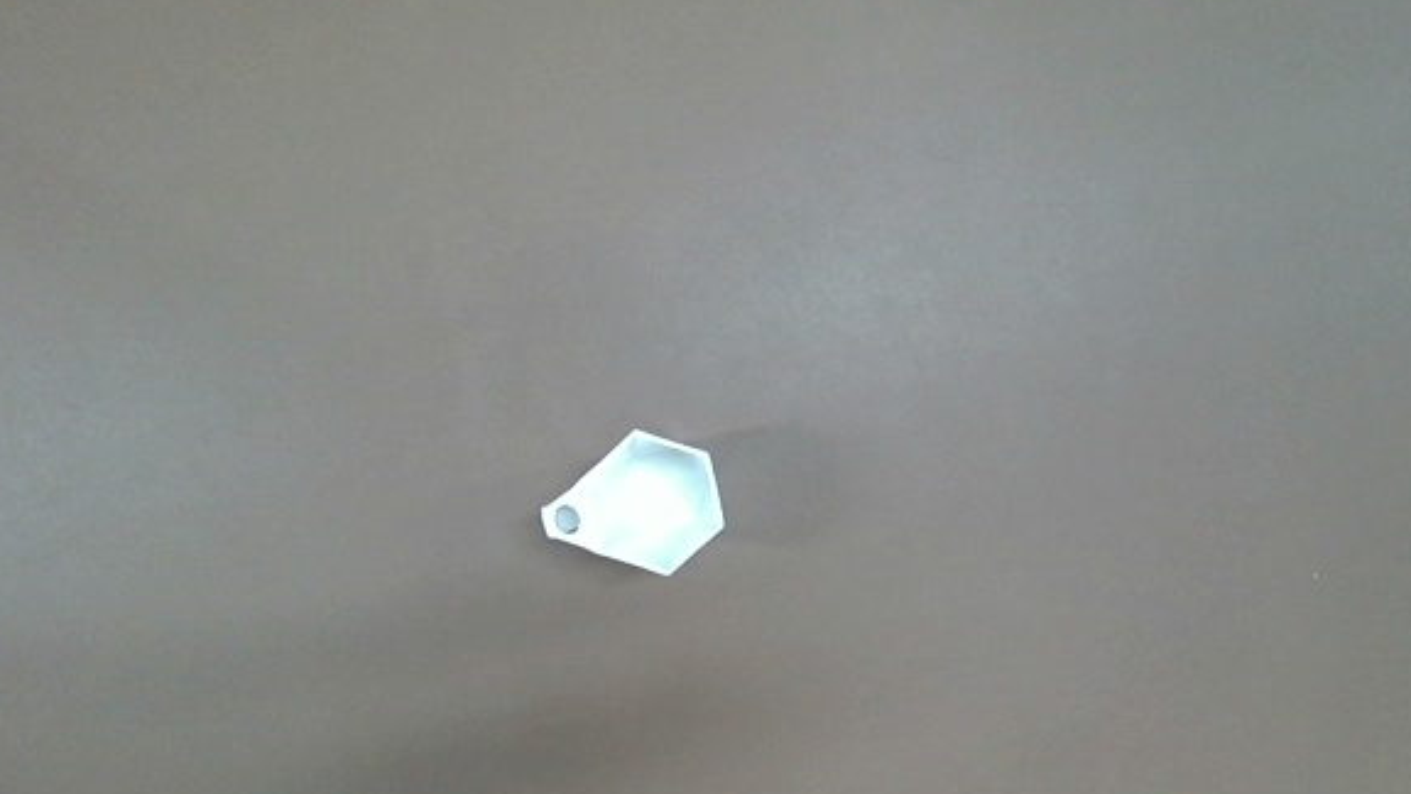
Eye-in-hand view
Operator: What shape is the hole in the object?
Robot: Round
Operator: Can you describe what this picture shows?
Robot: A small, pale, angular object with a round hole at its narrow end sits alone on a plain grayish-brown surface.
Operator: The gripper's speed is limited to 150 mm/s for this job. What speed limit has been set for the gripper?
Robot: The gripper's speed limit is 150 mm/s.
Operator: Teleop here, how wide is the object at pixel (x=640, y=506) so I can set the jaws?
Robot: Approximately 10.0 cm
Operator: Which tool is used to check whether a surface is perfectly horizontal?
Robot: A spirit level
Operator: Estimate the distance between the camera and the object at pixel (x=640, y=506).
Robot: Approximately 64.1 cm
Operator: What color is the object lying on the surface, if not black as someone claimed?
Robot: White
